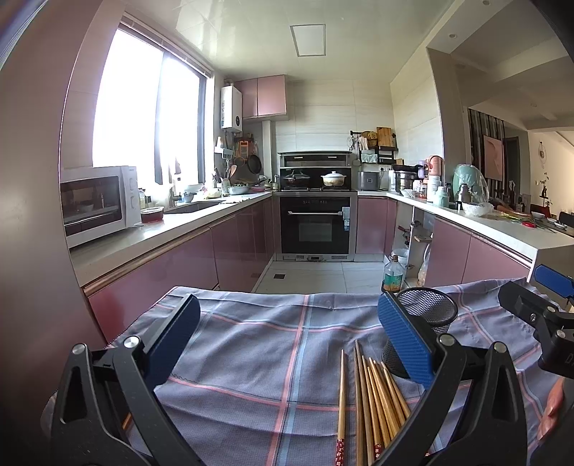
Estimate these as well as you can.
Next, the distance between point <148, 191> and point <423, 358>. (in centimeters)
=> 150.7 cm
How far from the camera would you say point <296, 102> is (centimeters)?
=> 251.2 cm
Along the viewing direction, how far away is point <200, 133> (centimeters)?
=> 202.1 cm
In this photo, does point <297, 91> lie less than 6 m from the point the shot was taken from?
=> Yes
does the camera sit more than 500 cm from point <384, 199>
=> No
